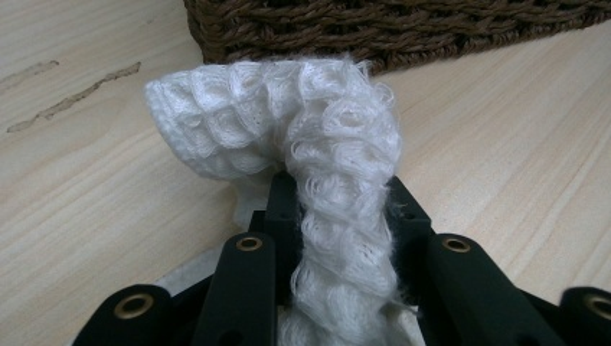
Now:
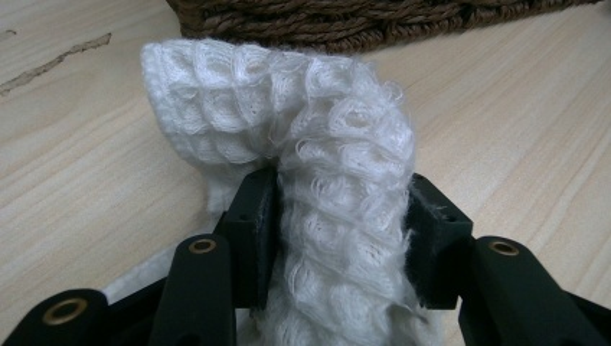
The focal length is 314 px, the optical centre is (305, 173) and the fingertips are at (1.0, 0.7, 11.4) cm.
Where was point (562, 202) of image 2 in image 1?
[552, 215]
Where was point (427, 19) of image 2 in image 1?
[424, 48]
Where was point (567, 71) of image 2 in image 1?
[556, 92]
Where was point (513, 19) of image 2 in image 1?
[505, 45]
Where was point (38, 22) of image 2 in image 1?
[77, 53]
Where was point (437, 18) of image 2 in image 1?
[433, 46]
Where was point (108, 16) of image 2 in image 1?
[138, 47]
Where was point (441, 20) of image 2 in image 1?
[437, 49]
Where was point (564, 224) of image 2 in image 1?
[553, 235]
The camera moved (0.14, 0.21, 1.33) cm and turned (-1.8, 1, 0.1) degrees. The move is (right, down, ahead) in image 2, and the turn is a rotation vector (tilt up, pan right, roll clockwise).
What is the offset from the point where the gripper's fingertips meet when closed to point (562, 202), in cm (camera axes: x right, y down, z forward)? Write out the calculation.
In image 1: (552, 215)
Lens distortion: small
With the camera's turn undone = (552, 215) rotated by (1.8, -1, -0.1) degrees = (542, 204)
Disparity in x = 542 − 562 = -20 px
Pixels from centre = 542 − 305 = 237 px
Depth = (focal length × move right − pixels from centre × move ahead) ÷ disparity = (314 × 0.14 − 237 × 1.33) ÷ (-20) = (43.96 − 315.21) ÷ (-20) = -271.25 ÷ (-20) = 13.6 cm
Right of the camera ≈ 11.3 cm
Down from the camera ≈ 1.3 cm
From the fingertips = (right, down, depth) − fingertips = (11.3, 1.3, 13.6) − (1.0, 0.7, 11.4) = (10.3, 0.6, 2.2) cm
Would closing now pinch that exact spot? no
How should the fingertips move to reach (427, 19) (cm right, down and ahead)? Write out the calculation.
In image 1: (424, 48)
Lens distortion: small
With the camera's turn undone = (424, 48) rotated by (1.8, -1, -0.1) degrees = (419, 37)
Disparity in y = 37 − 19 = 18 px
Pixels from centre = 37 − 173 = -136 px
Depth = (focal length × move down − pixels from centre × move ahead) ÷ disparity = (314 × 0.21 − (-136) × 1.33) ÷ 18 = (65.94 − (-180.88)) ÷ 18 = 246.82 ÷ 18 = 13.7 cm
Right of the camera = (x − centre x) × depth ÷ focal length = (427 − 305) × 13.7 ÷ 314 = 5.3 cm
Down from the camera = (y − centre y) × depth ÷ focal length = (19 − 173) × 13.7 ÷ 314 = -6.7 cm
From the fingertips = (right, down, depth) − fingertips = (5.3, -6.7, 13.7) − (1.0, 0.7, 11.4) = (4.3, -7.4, 2.3) cm
Would closing now pinch that exact spot? no
